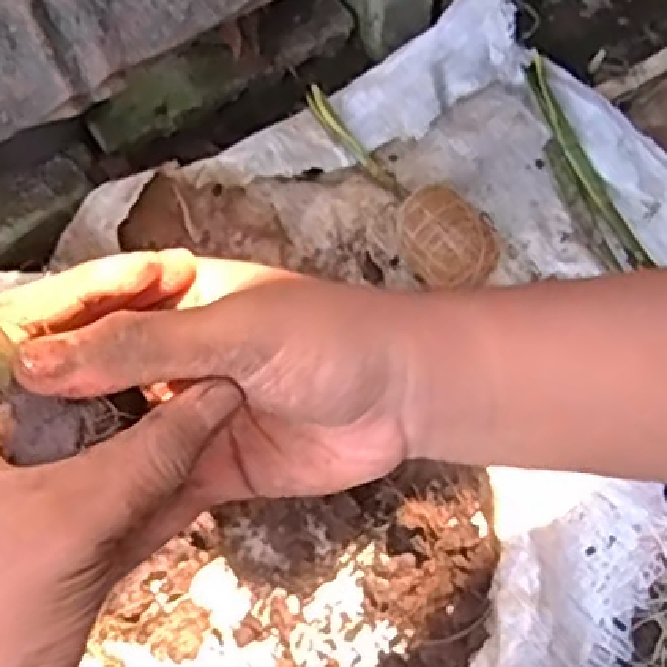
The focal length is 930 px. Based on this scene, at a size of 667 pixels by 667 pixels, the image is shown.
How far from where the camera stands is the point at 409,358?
0.996 feet

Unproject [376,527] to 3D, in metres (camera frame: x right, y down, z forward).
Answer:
(0.034, 0.156, 0.740)

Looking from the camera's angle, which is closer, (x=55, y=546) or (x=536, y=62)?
(x=55, y=546)

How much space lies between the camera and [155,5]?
0.625m

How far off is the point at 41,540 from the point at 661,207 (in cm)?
73.4

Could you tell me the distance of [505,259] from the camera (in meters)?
0.845

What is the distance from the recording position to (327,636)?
71.4 cm

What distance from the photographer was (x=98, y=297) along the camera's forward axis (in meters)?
0.294

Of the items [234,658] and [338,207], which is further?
[338,207]

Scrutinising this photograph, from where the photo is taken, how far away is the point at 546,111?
35.72 inches

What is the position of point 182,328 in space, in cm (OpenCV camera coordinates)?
(-4.5, -0.1, 27.6)

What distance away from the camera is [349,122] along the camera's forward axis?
92.6 cm

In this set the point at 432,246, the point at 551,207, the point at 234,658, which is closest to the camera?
the point at 234,658

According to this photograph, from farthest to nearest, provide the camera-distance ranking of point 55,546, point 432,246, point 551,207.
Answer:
point 551,207, point 432,246, point 55,546

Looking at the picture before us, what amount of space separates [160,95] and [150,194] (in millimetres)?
117

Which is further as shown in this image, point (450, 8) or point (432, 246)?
point (450, 8)

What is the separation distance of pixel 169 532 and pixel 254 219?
0.579 m

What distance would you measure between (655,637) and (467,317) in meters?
0.484

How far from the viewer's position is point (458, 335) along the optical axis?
30.7cm

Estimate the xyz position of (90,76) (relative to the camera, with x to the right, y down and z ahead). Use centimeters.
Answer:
(-16.1, -17.0, 62.6)

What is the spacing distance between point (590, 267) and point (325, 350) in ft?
2.007

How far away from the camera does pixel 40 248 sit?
82.9 centimetres

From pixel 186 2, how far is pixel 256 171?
0.723ft
